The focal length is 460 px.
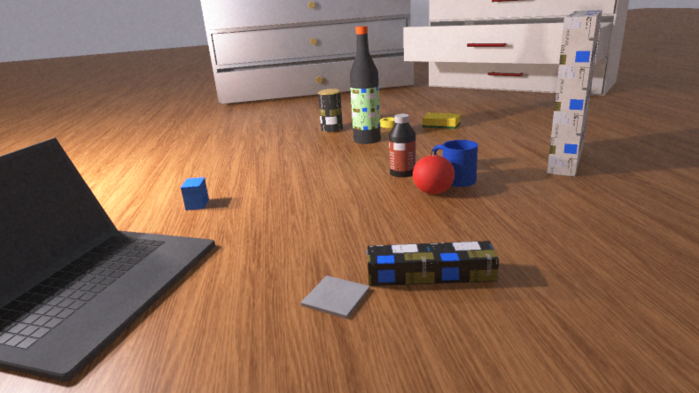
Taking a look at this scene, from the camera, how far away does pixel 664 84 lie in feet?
5.512

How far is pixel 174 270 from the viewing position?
68.5cm

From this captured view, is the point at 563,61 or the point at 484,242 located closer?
the point at 484,242

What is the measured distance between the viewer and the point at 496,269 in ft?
2.036

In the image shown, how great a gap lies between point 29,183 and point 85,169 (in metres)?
0.527

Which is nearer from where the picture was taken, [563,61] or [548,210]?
[548,210]

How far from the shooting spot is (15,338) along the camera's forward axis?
560 mm

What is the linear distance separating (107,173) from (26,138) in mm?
654

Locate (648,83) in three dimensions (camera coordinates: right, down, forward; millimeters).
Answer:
(1113, -420, 1711)

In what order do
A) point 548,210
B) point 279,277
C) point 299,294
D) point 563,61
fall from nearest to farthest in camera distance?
point 299,294 → point 279,277 → point 548,210 → point 563,61

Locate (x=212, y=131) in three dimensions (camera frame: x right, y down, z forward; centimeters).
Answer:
(-44.8, -21.3, 148.4)

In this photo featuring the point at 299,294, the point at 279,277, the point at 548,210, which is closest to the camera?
the point at 299,294

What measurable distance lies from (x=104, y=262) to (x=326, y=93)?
0.791 m

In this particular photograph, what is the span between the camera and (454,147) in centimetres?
97.0

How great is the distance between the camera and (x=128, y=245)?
0.767m

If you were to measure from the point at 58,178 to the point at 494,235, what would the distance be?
0.729 m

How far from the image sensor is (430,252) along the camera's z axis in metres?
0.638

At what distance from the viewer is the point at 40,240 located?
0.702 metres

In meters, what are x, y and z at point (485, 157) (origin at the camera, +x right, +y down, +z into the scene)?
(0.320, -0.091, 1.085)

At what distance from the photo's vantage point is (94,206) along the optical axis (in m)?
0.799

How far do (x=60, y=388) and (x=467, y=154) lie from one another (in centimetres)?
74.5

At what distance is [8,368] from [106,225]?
32.2 centimetres
